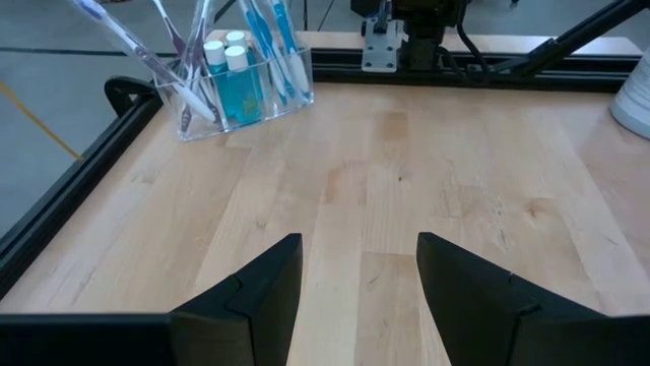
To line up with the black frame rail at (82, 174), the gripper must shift left.
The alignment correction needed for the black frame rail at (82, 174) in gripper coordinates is 27.4 centimeters left and 5.2 centimeters down.
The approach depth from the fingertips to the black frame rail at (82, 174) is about 23.5 centimeters.
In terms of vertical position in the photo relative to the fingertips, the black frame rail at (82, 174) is further up.
